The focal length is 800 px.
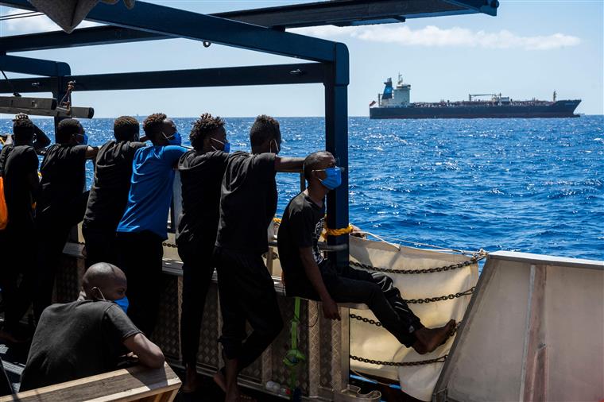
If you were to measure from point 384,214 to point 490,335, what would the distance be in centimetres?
2306

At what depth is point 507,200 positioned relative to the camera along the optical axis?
3325 cm

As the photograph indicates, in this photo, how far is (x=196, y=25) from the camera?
504 centimetres

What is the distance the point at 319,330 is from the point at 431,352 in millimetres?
790

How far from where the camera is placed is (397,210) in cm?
2955

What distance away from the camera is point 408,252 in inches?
225

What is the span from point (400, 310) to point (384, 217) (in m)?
22.2

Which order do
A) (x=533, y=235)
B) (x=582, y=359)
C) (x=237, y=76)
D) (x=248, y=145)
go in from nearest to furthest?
(x=582, y=359) → (x=237, y=76) → (x=533, y=235) → (x=248, y=145)

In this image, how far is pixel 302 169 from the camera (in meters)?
4.90

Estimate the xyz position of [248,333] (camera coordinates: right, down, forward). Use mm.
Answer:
(-389, 960, 5777)

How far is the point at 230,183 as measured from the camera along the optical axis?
16.7ft

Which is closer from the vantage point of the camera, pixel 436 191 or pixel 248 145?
pixel 436 191

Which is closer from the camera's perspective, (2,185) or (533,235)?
(2,185)

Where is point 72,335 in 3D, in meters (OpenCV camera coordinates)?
(-1.09, 0.64, 3.78)

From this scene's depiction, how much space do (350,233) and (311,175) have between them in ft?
3.94

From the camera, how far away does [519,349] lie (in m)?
5.06

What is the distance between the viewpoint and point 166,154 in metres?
5.68

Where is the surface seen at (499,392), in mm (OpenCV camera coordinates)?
(1277, 1241, 5152)

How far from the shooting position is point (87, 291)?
403 centimetres

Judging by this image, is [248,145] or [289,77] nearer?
[289,77]

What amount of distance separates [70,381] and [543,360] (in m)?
2.97

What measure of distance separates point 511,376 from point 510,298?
50 centimetres

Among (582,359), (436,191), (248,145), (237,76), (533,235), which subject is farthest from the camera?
(248,145)
